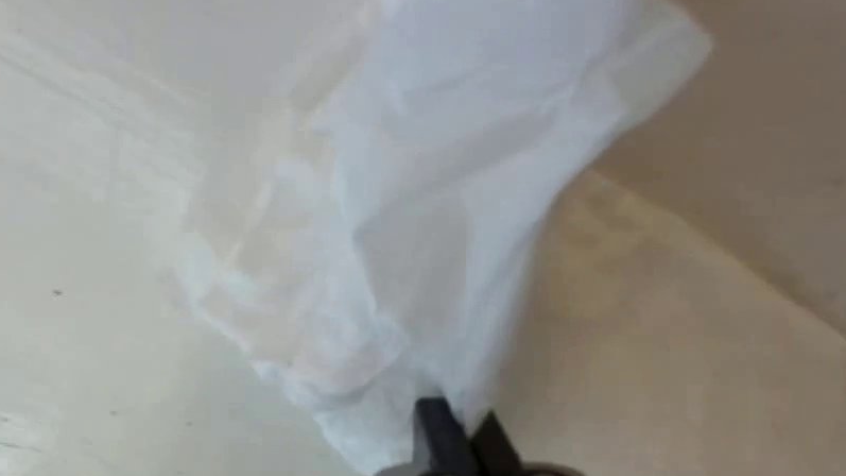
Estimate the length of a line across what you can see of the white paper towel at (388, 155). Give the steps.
Actual size: about 6.0 cm
Opposite edges: (284, 90), (533, 245)
Size in pixels = sqrt((533 - 284)^2 + (245 - 90)^2) = 293 px
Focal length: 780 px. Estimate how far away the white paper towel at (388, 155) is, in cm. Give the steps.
Distance from the camera = focal length * actual size / size in pixels = 780 * 6.0 / 293 = 16.0 cm
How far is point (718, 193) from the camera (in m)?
0.18
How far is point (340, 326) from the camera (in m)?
0.17
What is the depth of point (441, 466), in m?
0.14
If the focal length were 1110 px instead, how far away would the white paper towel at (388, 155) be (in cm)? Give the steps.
Distance from the camera = focal length * actual size / size in pixels = 1110 * 6.0 / 293 = 22.7 cm
